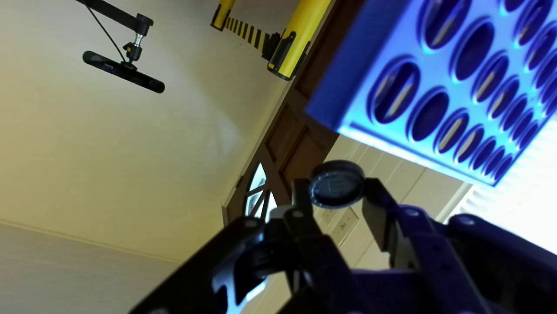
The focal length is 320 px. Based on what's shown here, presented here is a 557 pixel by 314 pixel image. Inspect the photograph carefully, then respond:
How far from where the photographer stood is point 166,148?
6.290ft

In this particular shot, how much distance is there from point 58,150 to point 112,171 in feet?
0.947

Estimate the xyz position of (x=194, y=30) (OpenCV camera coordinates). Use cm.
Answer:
(-45.6, -67.8, 168.6)

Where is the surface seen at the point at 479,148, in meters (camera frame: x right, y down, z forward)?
(0.131, -0.007, 0.210)

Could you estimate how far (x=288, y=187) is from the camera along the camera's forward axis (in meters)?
1.472

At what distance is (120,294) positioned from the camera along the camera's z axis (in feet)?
6.098

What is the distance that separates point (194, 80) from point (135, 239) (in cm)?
113.8

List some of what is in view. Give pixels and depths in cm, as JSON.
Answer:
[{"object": "dark round disc", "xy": [338, 185], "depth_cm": 16.4}]

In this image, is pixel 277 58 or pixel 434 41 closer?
pixel 434 41

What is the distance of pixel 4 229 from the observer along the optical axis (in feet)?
6.055

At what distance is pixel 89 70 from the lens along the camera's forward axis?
1646mm

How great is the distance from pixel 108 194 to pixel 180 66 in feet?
2.974

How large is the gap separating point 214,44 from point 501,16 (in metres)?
1.758

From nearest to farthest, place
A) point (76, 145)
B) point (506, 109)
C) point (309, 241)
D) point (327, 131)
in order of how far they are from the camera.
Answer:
point (309, 241) < point (506, 109) < point (327, 131) < point (76, 145)

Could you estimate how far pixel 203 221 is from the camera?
2.189 meters

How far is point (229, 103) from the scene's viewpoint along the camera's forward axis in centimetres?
189.6

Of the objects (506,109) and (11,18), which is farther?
(11,18)

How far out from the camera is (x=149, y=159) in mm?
1921
